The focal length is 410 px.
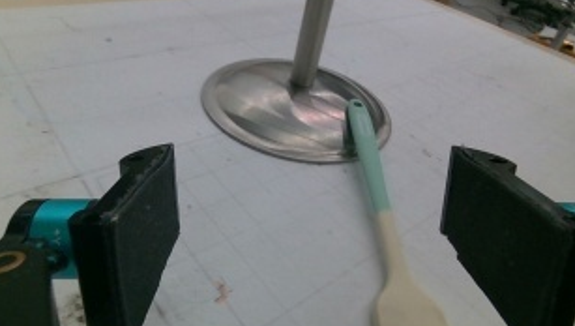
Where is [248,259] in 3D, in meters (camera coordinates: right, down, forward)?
(-0.019, 0.047, 0.199)

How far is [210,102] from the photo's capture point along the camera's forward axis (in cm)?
29.7

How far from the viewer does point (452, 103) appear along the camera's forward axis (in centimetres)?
37.5

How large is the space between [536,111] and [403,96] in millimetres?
139

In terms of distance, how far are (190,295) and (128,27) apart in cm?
29.9

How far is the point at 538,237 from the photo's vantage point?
0.245ft

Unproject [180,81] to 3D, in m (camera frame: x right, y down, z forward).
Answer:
(-0.085, -0.065, 0.320)

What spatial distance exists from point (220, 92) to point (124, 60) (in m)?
0.091

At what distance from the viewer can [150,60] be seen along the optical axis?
1.106 feet

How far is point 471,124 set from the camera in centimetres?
35.2

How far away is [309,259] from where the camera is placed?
0.675 ft

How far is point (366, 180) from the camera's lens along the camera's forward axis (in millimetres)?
249

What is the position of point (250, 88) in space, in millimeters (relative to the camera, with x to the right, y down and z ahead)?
(-30, -58, 317)

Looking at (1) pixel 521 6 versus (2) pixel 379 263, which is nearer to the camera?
(2) pixel 379 263

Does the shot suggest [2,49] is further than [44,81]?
Yes

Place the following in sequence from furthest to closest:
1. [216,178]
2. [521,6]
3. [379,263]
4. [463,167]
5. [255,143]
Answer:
[521,6] → [255,143] → [216,178] → [379,263] → [463,167]

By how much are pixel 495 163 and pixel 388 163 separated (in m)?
0.191

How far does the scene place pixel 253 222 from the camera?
0.218m

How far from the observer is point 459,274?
0.217 meters

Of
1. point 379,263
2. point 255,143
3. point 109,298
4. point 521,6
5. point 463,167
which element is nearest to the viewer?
point 109,298

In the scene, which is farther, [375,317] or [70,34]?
[70,34]

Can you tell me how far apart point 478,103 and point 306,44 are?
196 millimetres

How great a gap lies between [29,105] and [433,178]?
0.900 feet
